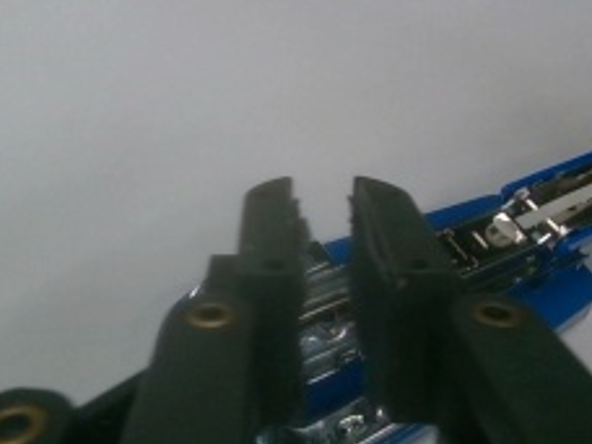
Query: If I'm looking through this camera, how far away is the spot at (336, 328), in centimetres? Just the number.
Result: 12.1
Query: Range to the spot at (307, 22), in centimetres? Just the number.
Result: 28.3
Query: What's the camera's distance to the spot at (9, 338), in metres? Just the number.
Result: 0.137
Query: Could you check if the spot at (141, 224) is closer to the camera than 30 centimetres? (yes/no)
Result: Yes.
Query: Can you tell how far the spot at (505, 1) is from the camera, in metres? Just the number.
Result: 0.366
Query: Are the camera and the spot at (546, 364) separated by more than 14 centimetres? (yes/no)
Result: No.
